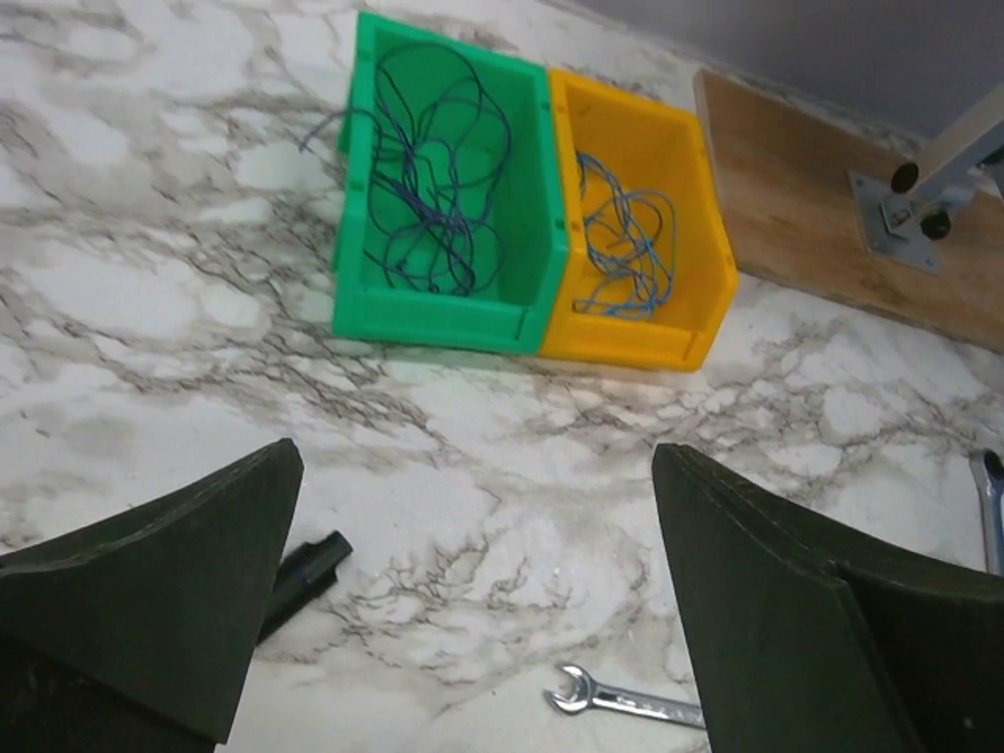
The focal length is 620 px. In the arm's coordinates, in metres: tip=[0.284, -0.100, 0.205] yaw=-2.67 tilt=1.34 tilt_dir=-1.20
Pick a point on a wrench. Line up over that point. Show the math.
Wrench: pixel (590, 694)
Where the gripper would land: (350, 573)
Offset right in the image ≈ 0.133 m
Offset up in the image ≈ -0.057 m
Image right, in the arm's axes = (cos(yaw), sin(yaw)) = (cos(-2.67), sin(-2.67)) = (-0.891, -0.454)
Image up, in the arm's axes = (-sin(yaw), cos(yaw)) = (0.454, -0.891)
Move = offset right × image right + offset up × image up = 0.133 × (-0.891, -0.454) + (-0.057) × (0.454, -0.891) = (-0.144, -0.010) m
Target = tip + move = (0.284, -0.100) + (-0.144, -0.010) = (0.140, -0.110) m
Length of the move = √((-0.144)² + (-0.010)²) = 0.144 m
Lined up already (within 0.02 m)? 0.144 ≥ 0.02, so no
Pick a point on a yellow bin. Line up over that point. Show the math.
Yellow bin: pixel (650, 141)
Where the gripper would land: (350, 573)
Offset right in the image ≈ 0.171 m
Offset up in the image ≈ 0.299 m
Image right, in the arm's axes = (cos(yaw), sin(yaw)) = (cos(-2.67), sin(-2.67)) = (-0.891, -0.454)
Image up, in the arm's axes = (-sin(yaw), cos(yaw)) = (0.454, -0.891)
Move = offset right × image right + offset up × image up = 0.171 × (-0.891, -0.454) + 0.299 × (0.454, -0.891) = (-0.017, -0.344) m
Target = tip + move = (0.284, -0.100) + (-0.017, -0.344) = (0.267, -0.444) m
Length of the move = √((-0.017)² + (-0.344)²) = 0.344 m
Lined up already (within 0.02 m)? 0.344 ≥ 0.02, so no
